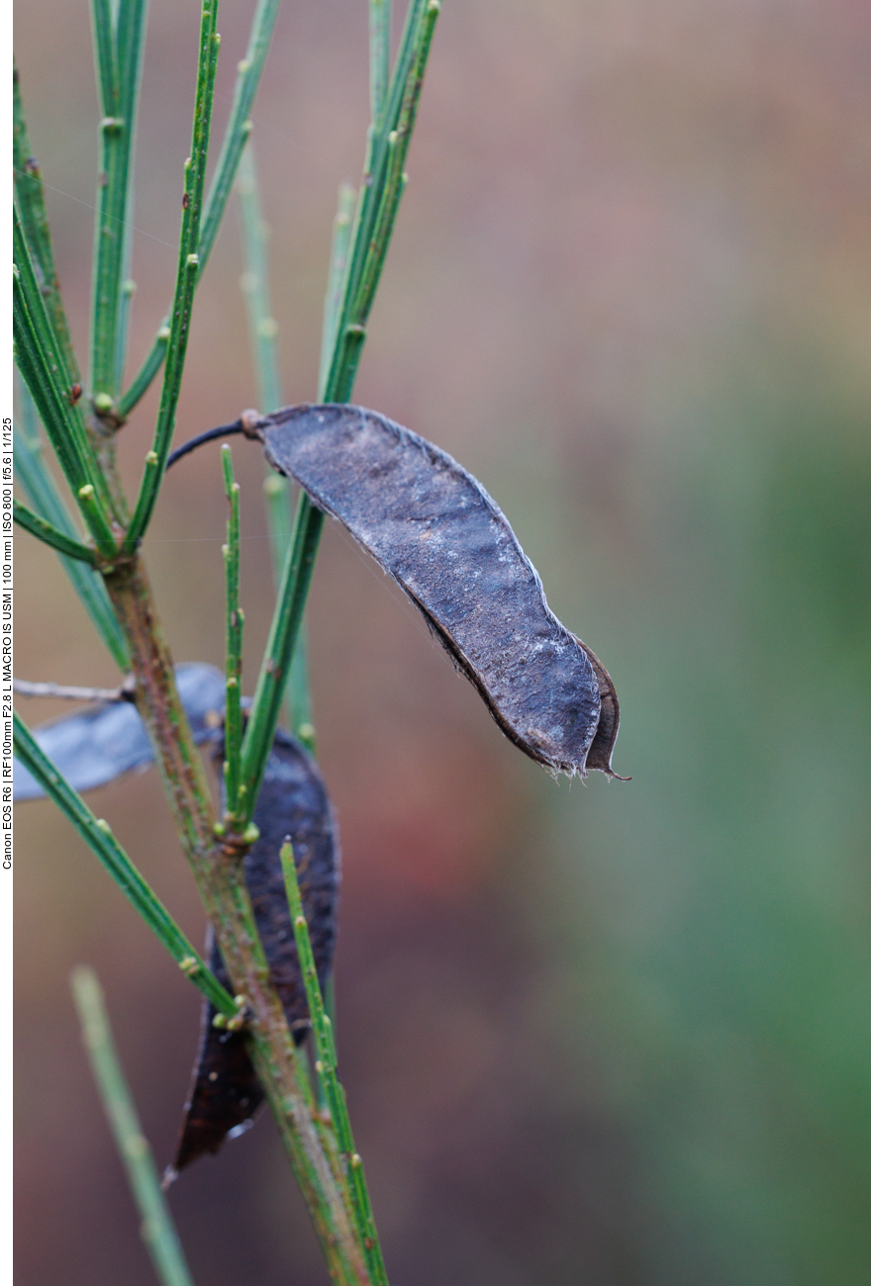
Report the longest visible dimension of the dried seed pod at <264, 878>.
Looks like 3.6 centimetres.
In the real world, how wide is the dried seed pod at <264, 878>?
Approximately 1.0 centimetres.
